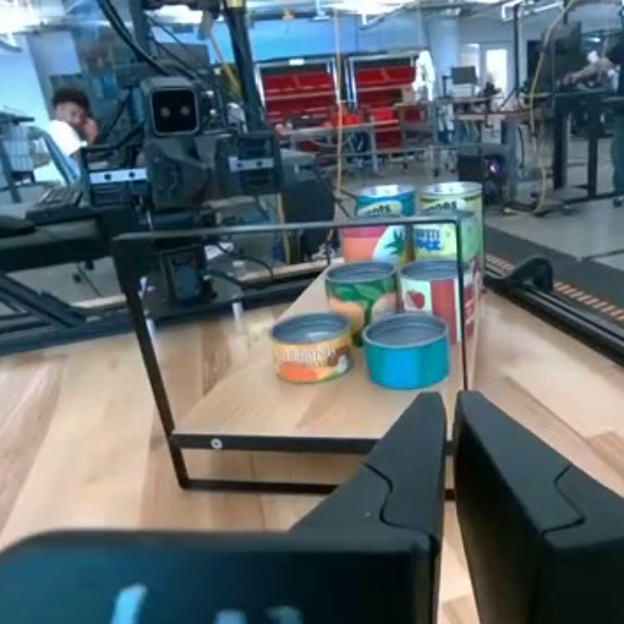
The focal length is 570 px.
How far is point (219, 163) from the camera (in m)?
0.566
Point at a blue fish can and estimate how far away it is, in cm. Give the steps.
Location: (404, 337)
Edges: (365, 351), (448, 351)
Apparent size = 448 − 365 = 83 px
Actual size ≈ 6.1 cm
Distance = focal length × actual size / apparent size = 570 × 6.1 / 83 = 41.9 cm
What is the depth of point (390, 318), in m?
0.452
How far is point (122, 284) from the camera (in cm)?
34.3
